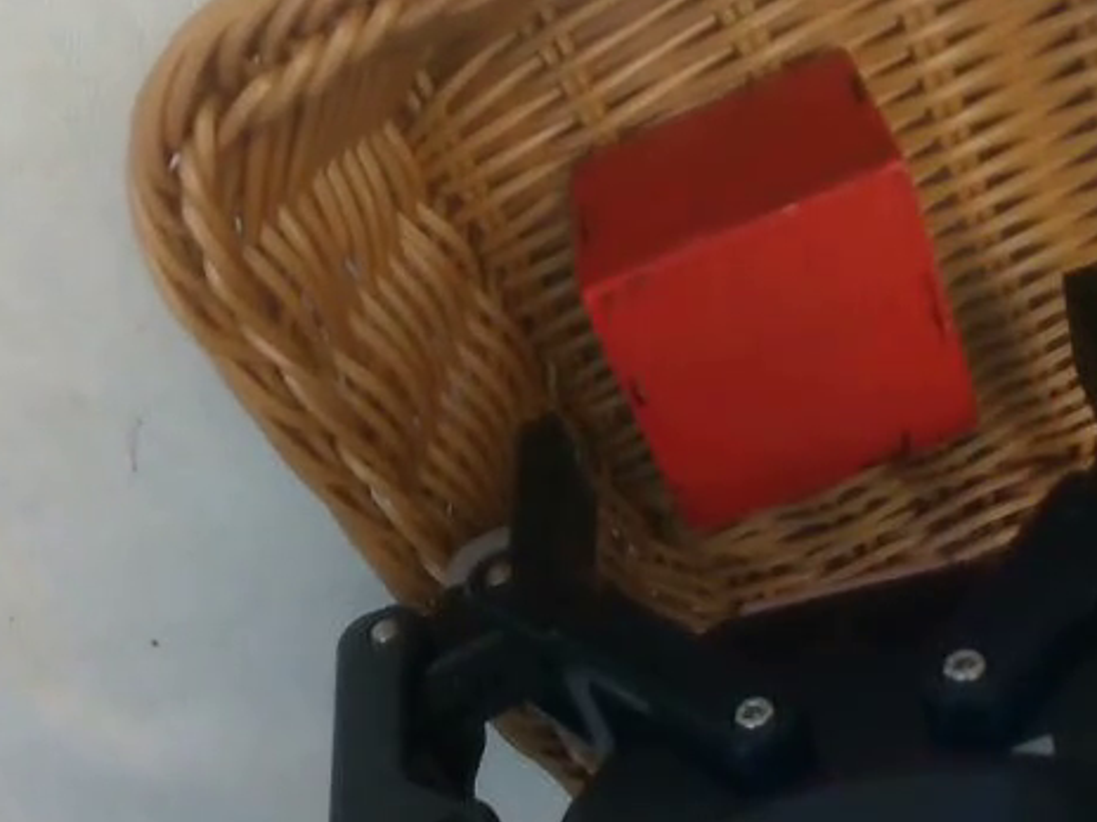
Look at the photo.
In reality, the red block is 5 centimeters wide.
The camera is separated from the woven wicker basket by 24 centimeters.
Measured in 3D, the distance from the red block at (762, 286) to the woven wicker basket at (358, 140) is 7 centimeters.
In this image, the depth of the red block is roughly 21 centimeters.
